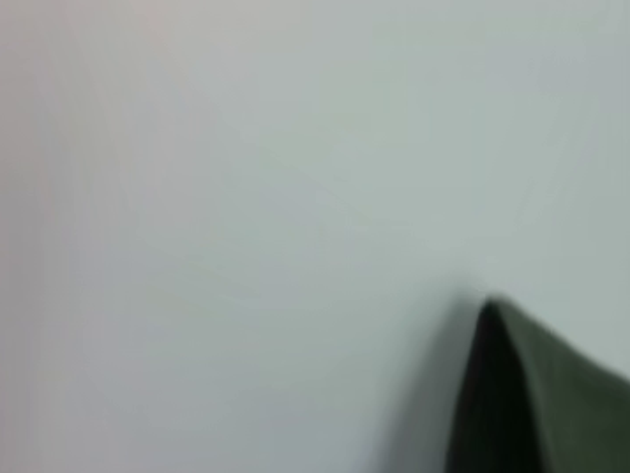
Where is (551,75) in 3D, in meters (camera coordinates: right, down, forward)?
(0.076, -0.052, 0.347)

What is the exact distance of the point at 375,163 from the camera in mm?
316

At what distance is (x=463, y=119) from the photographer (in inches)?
13.03

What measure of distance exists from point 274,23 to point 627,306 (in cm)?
13.6

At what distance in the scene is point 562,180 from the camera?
33.4cm

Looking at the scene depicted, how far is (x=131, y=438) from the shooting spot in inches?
10.50

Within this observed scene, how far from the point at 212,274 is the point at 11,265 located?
5.1 centimetres

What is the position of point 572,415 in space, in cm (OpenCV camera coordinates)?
(7.4, 5.1, 30.4)

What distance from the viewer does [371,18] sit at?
13.13 inches

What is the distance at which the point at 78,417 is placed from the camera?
0.265m

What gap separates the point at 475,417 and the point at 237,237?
3.25 inches

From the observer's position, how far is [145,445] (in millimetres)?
267

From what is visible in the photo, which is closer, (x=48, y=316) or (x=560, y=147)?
(x=48, y=316)

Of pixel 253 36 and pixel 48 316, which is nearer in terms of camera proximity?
pixel 48 316

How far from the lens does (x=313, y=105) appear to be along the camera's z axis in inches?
12.46

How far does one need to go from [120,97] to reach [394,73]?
83 millimetres

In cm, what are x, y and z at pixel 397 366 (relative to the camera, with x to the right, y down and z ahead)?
(2.3, 3.6, 29.5)

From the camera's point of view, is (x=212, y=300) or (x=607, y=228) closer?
(x=212, y=300)

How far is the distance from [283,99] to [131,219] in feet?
0.194

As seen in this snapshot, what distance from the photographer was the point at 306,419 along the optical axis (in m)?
0.282

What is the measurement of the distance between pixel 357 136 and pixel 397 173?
16mm
